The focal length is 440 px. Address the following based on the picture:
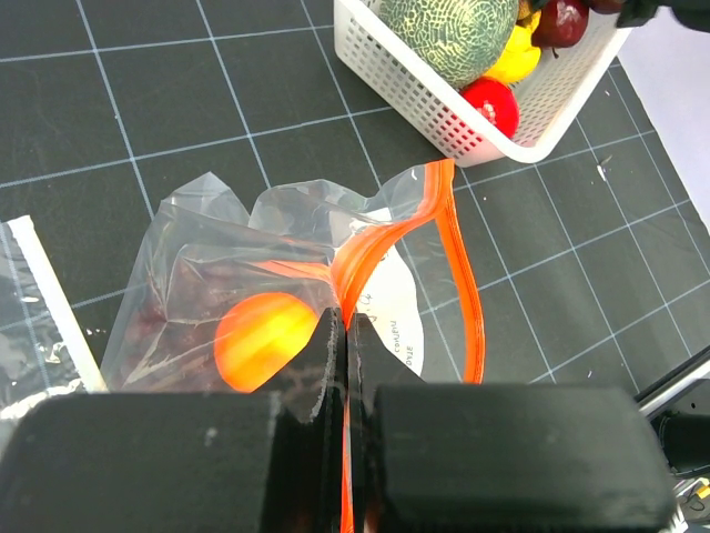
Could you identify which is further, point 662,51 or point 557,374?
point 662,51

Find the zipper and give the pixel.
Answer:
(465, 261)

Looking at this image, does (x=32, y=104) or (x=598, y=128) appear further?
(x=598, y=128)

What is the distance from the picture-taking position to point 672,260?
0.561 metres

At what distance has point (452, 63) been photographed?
375 mm

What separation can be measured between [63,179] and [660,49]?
2.511 feet

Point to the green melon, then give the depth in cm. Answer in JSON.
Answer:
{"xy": [466, 33], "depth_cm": 35.8}

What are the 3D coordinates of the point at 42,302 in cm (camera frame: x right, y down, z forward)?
(-23.4, 2.5, 32.2)

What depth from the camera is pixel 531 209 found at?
0.502m

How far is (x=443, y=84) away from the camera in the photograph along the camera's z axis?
365 mm

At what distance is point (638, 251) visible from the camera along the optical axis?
1.783ft

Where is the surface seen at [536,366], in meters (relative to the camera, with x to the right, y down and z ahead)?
(0.188, 0.102, 0.452)

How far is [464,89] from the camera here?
42.7cm

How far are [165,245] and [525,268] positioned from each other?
0.365 metres

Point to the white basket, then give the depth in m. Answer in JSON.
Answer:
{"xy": [388, 67], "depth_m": 0.411}

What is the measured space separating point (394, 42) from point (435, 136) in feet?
0.388

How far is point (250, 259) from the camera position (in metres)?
0.372

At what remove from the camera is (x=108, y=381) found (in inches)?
12.74

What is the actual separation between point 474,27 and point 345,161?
16.3cm

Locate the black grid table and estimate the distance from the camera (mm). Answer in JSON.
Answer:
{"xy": [134, 111], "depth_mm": 380}
